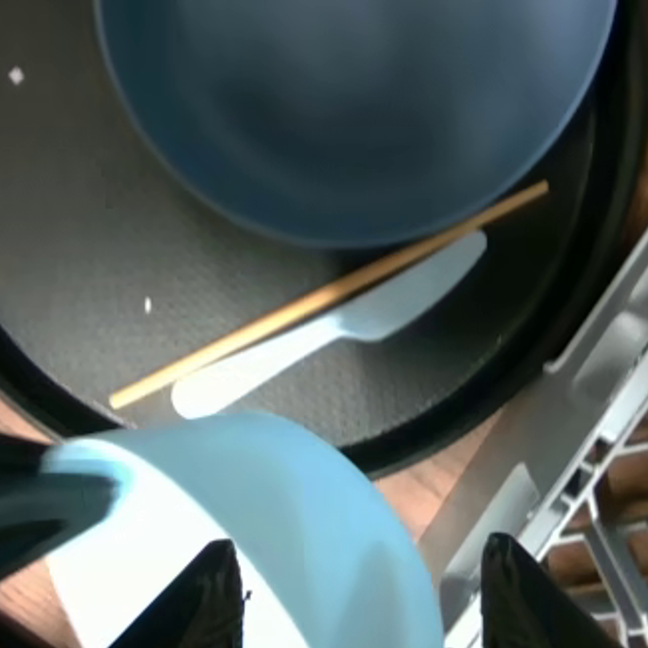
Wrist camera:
Q1. If the camera wanted to lean toward the round tray at pixel (56, 237), which way would it lean, right or left?
A1. left

Q2. If you cut the picture in two and binned the half with the part of the round tray at pixel (56, 237), which half, right or left, did you bin?
A2. left

